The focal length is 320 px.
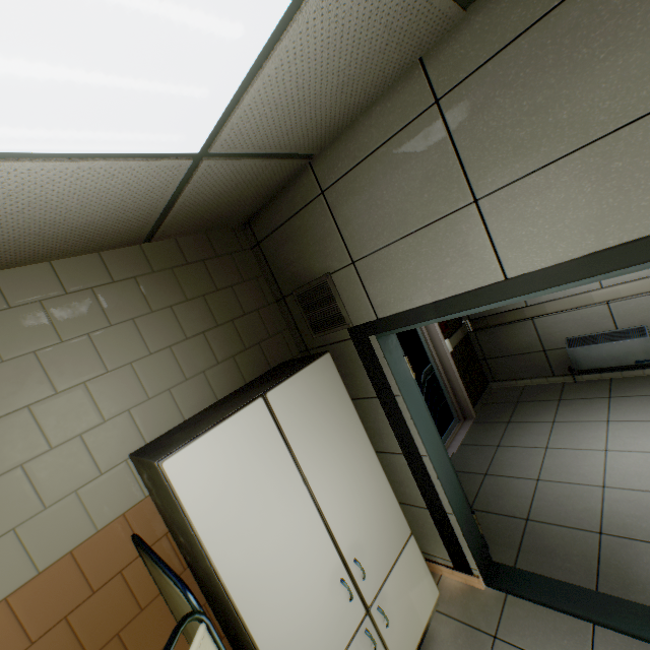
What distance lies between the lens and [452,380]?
4594 mm

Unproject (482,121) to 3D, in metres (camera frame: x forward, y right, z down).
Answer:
(1.42, 0.69, -0.89)

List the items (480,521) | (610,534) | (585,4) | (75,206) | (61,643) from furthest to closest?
(480,521), (610,534), (61,643), (75,206), (585,4)

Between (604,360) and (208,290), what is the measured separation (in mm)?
4664

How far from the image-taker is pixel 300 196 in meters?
2.22

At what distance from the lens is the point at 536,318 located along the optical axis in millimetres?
4457

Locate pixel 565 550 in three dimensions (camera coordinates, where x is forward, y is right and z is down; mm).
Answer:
(2436, 1800, 1693)

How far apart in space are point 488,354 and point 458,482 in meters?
3.08

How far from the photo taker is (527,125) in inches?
52.4

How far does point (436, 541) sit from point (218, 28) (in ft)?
10.8

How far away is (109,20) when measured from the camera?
2.52ft

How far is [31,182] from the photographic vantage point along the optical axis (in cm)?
117

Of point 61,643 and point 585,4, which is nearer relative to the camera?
point 585,4

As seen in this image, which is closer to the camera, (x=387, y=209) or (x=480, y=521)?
(x=387, y=209)

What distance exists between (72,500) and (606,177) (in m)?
2.83

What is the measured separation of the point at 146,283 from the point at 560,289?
7.71ft

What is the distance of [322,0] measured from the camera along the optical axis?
968 millimetres

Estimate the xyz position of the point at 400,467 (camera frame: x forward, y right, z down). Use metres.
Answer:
(2.56, 0.60, 1.12)

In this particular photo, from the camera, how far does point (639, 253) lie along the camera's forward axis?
49.1 inches

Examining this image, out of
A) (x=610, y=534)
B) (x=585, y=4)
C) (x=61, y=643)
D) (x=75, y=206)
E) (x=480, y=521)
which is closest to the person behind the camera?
(x=585, y=4)

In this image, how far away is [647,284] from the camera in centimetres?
360

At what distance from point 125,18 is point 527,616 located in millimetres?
3506

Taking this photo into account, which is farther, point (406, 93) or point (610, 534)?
point (610, 534)
